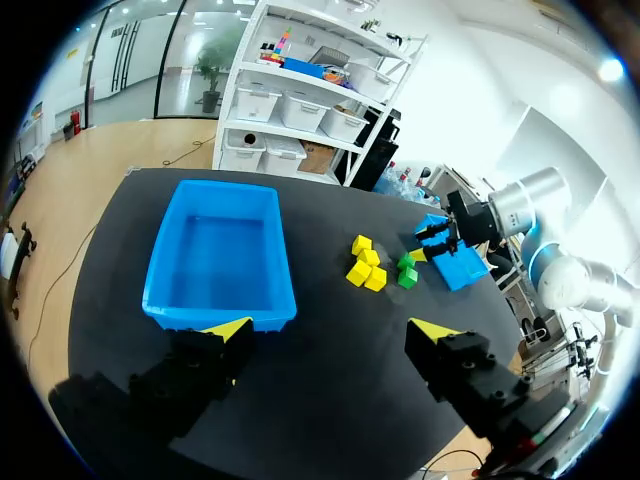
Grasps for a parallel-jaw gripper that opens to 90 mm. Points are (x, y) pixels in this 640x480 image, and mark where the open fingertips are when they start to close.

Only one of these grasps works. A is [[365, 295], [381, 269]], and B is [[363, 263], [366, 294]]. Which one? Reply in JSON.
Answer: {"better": "A", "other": "blocked"}

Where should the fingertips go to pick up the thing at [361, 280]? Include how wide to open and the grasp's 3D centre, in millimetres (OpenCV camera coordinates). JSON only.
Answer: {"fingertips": [[344, 274], [382, 289]], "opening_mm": 81, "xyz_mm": [62, 67, 372]}

